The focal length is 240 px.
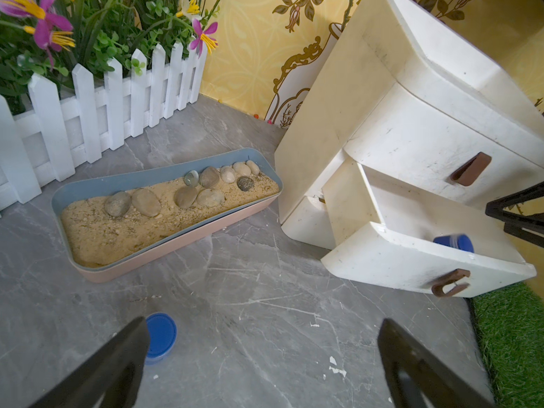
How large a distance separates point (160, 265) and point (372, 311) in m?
0.302

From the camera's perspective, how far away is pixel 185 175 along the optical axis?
0.303m

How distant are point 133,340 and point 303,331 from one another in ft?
0.800

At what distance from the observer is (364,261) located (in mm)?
235

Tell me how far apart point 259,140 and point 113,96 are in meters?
0.268

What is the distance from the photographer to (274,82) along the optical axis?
1.647 feet

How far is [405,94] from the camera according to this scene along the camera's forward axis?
211mm

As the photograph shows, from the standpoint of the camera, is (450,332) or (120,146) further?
(450,332)

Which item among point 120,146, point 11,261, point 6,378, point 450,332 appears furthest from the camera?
point 450,332

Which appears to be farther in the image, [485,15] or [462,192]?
[485,15]

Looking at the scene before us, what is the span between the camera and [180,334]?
23.0cm

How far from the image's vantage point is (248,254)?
0.316 metres

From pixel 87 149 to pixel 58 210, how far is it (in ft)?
0.309

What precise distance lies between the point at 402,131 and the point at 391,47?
0.249 feet

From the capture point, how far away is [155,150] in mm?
342

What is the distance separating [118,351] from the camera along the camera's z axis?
0.078 metres

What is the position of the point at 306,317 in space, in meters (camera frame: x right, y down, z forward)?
(0.043, 0.133, 0.303)

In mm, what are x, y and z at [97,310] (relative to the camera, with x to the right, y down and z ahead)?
(-161, 92, 210)

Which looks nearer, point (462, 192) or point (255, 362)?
point (255, 362)

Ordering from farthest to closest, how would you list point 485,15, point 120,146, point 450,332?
point 485,15 > point 450,332 > point 120,146

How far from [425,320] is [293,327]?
0.248 metres

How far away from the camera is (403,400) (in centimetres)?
8.2

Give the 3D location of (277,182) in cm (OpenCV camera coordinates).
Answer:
(0.8, -3.1, 36.1)
